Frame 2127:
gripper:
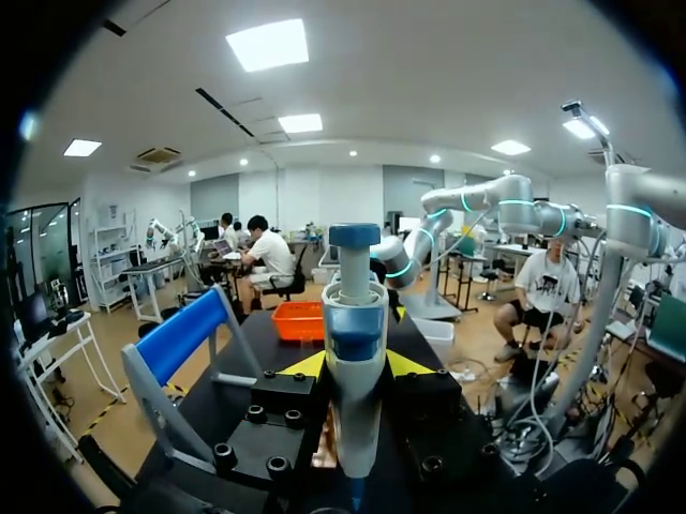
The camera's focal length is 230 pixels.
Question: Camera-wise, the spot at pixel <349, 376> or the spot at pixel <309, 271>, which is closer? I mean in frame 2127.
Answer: the spot at pixel <349, 376>

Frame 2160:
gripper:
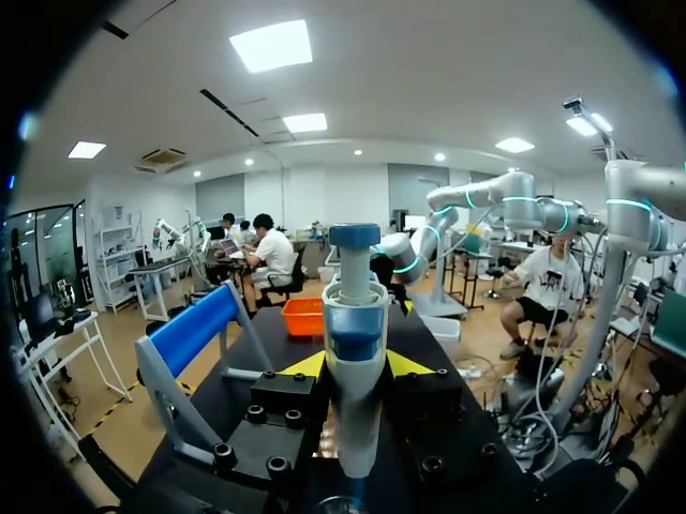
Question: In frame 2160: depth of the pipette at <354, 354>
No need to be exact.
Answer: 8 cm

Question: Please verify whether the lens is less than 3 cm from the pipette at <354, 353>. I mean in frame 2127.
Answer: no

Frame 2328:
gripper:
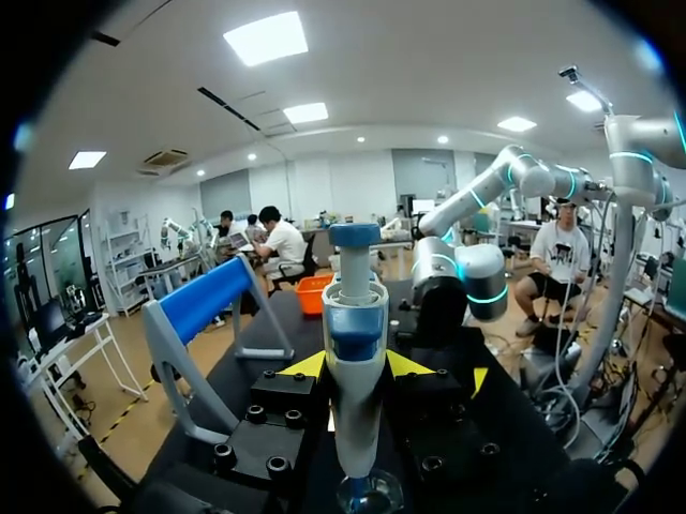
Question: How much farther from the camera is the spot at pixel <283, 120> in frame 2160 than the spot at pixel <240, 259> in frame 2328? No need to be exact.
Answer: 214 cm

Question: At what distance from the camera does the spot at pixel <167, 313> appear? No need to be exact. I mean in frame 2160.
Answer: 204 cm

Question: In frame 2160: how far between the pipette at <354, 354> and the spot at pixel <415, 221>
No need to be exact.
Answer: 566 cm

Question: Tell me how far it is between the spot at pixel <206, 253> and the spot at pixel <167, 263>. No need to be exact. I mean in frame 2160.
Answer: 63 cm

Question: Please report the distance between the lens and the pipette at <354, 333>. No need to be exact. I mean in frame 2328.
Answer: 8 cm

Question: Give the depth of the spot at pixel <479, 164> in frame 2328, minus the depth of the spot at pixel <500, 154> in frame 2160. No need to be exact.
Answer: 143 cm

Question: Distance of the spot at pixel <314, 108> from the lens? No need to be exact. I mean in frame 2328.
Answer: 257 cm

